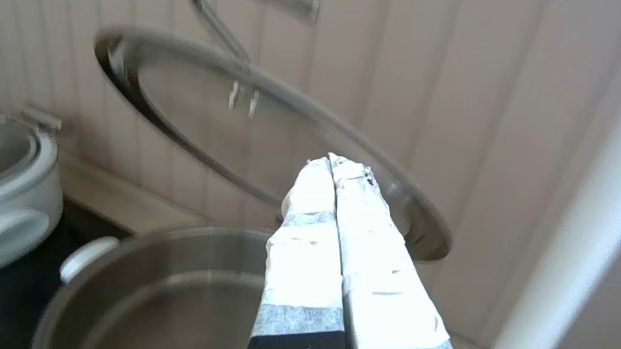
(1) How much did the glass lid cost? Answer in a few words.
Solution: Can't tell from the photo.
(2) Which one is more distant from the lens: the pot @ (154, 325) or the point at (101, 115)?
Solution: The point at (101, 115)
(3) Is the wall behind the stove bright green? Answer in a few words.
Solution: No, it's a pale pinkish beige.
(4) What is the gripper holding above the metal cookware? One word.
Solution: Lid
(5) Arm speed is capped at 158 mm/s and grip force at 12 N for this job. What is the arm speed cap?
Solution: The arm speed is capped at 158 mm/s.
